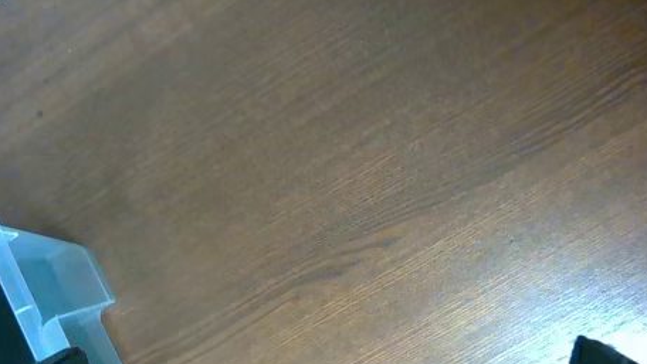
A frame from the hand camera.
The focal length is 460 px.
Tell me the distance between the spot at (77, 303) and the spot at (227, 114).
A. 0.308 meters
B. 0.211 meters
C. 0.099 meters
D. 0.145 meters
B. 0.211 meters
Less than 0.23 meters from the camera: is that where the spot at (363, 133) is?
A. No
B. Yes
A. No
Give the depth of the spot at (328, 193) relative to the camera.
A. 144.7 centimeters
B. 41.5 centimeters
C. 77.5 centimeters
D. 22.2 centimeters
B. 41.5 centimeters
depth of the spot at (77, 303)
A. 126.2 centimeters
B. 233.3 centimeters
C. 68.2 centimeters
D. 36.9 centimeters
D. 36.9 centimeters
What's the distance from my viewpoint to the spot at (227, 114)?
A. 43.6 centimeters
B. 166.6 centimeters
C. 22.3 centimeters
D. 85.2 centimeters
A. 43.6 centimeters
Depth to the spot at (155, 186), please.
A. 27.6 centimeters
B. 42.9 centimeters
B. 42.9 centimeters
